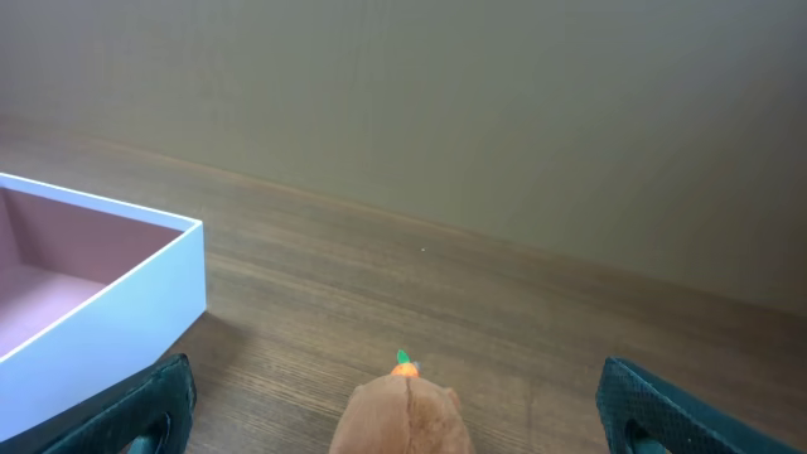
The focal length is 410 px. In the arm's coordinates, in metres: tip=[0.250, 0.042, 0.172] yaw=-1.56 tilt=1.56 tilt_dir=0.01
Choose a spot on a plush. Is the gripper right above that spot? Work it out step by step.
Plush: at (401, 420)
Spot straight below the gripper: below the picture
Offset right in the picture ≈ 0.020 m
Offset up in the picture ≈ 0.075 m
Picture right, in the arm's axes = (cos(yaw), sin(yaw)) = (cos(-1.56), sin(-1.56)) = (0.011, -1.000)
Picture up, in the arm's axes = (-sin(yaw), cos(yaw)) = (1.000, 0.011)
Move = offset right × picture right + offset up × picture up = 0.020 × (0.011, -1.000) + 0.075 × (1.000, 0.011) = (0.075, -0.019) m
New position = tip + move = (0.250, 0.042) + (0.075, -0.019) = (0.325, 0.023) m
Length of the move = √(0.075² + (-0.019)²) = 0.077 m
Lined up (within 0.02 m)? 0.077 ≥ 0.02, so no
